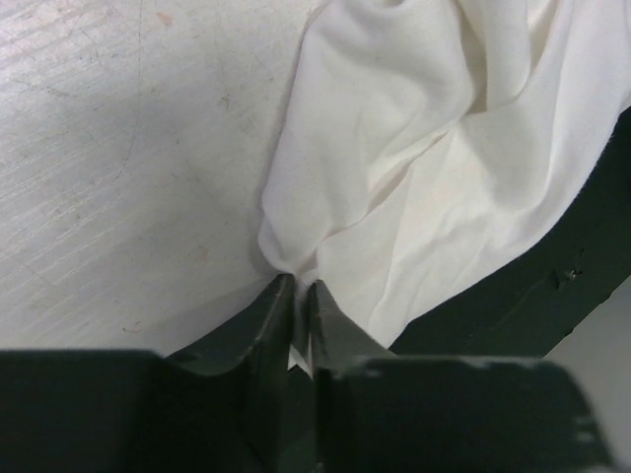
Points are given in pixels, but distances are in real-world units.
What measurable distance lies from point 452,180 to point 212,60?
4.19 inches

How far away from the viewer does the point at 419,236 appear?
0.552 ft

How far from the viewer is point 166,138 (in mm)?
116

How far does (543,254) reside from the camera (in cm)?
22.7

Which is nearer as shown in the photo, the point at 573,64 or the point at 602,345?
the point at 573,64

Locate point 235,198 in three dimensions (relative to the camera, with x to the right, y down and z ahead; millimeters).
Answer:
(-27, -14, 132)

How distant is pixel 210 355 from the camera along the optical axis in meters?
0.07

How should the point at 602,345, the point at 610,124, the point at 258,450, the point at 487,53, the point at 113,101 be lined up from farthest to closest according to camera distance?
the point at 602,345
the point at 610,124
the point at 487,53
the point at 113,101
the point at 258,450

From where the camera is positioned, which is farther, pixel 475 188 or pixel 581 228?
pixel 581 228

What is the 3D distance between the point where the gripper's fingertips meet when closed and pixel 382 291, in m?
0.04

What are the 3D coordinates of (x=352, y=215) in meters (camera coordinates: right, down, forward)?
(0.015, -0.010, 0.148)

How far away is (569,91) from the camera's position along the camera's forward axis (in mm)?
151

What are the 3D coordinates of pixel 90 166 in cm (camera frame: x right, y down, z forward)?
(-6.3, -2.1, 10.9)

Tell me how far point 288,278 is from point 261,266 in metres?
0.01

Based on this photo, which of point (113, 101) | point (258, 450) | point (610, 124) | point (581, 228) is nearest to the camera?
point (258, 450)

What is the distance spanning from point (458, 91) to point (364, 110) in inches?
1.36

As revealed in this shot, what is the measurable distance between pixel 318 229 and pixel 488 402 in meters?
0.12

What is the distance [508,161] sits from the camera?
158 mm

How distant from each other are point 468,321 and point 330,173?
0.426ft

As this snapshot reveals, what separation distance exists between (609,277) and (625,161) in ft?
0.28

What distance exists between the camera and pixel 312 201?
0.14 metres

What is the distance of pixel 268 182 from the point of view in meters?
0.13

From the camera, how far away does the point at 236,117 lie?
0.12 metres

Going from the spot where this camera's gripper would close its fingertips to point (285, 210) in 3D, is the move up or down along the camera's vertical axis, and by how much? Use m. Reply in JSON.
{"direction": "up", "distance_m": 0.028}

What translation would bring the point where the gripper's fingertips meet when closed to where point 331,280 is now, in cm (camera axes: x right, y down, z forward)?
(1.2, -0.2, 0.4)

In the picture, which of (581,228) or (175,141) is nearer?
(175,141)

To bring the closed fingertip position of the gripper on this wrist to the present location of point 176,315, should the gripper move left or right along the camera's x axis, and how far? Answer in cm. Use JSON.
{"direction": "left", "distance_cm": 4.3}
